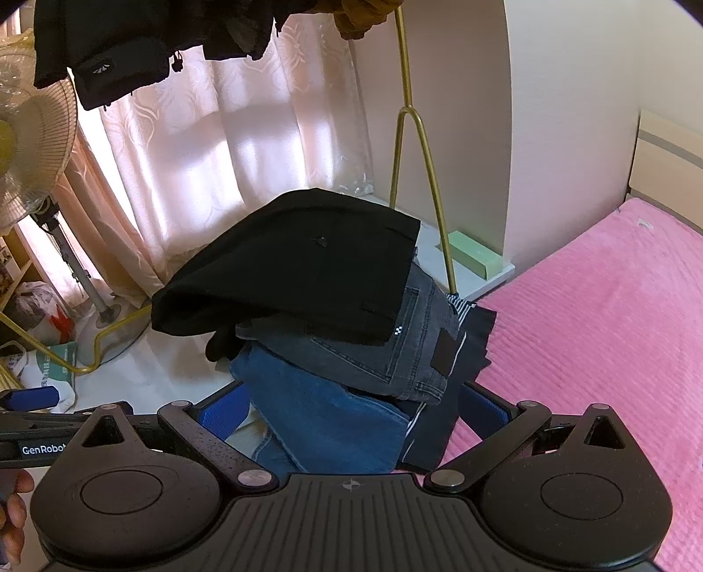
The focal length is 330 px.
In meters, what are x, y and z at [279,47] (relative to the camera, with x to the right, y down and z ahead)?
(-0.231, -0.771, 0.741)

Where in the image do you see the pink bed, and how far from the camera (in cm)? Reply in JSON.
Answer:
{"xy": [606, 317], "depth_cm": 66.9}

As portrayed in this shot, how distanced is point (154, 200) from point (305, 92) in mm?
582

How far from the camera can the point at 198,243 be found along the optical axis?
1.039 m

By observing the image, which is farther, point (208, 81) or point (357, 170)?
point (357, 170)

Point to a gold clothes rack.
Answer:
(425,149)

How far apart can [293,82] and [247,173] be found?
0.330 meters

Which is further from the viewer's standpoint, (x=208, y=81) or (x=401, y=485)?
(x=208, y=81)

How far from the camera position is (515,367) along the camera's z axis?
2.064 feet

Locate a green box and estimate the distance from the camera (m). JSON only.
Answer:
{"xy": [475, 258], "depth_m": 0.868}

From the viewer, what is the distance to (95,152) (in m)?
0.623

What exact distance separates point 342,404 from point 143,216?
825mm

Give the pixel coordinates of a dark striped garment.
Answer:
(470, 326)

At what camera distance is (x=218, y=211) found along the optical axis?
39.74 inches

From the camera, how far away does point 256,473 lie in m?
0.059

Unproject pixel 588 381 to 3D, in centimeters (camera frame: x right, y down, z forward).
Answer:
(49.7, 16.3, 55.9)

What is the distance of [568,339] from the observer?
65.1 centimetres

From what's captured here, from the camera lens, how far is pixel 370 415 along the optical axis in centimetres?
52.8

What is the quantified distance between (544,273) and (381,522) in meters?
0.959

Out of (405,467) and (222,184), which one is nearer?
(405,467)

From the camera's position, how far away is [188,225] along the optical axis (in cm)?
97.9
